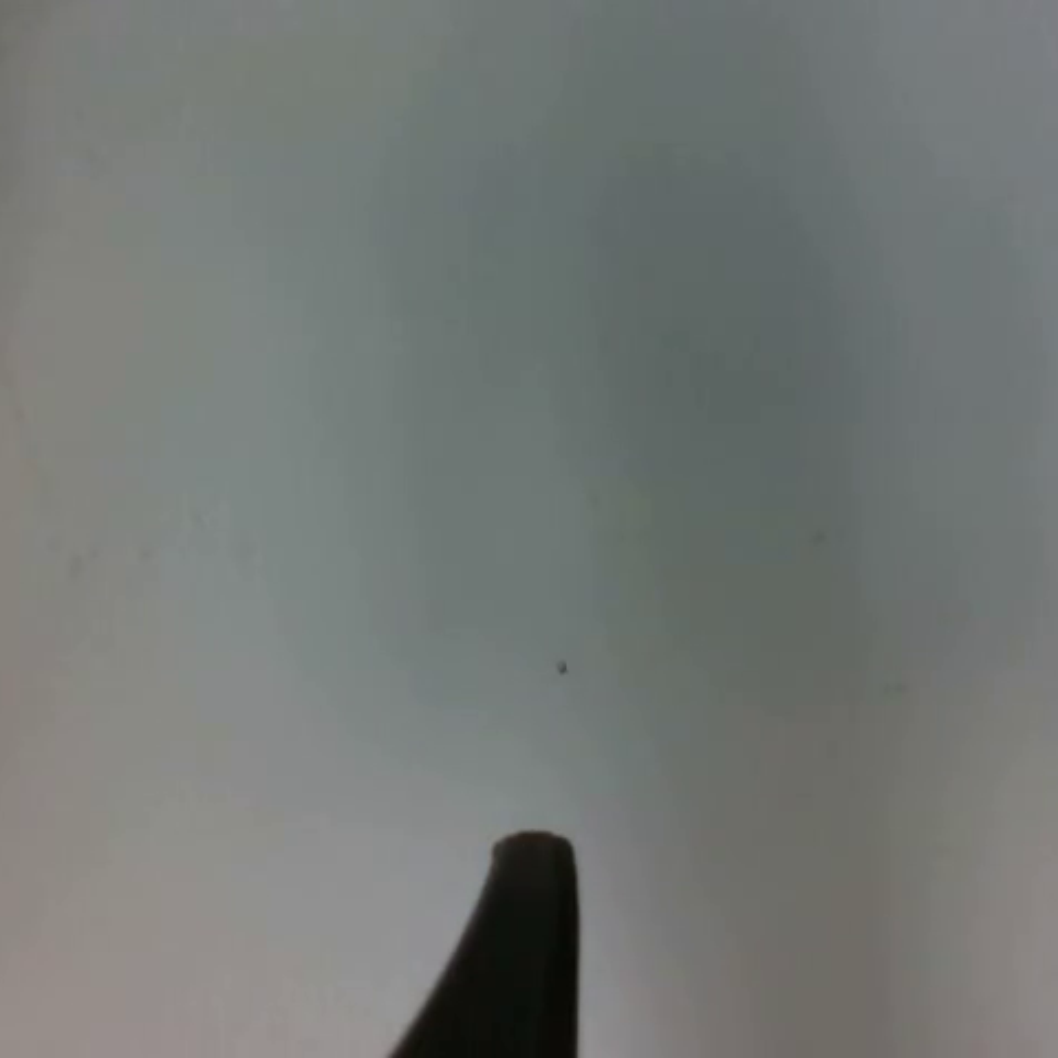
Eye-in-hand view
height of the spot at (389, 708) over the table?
0.0 centimetres
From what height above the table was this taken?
30.4 centimetres
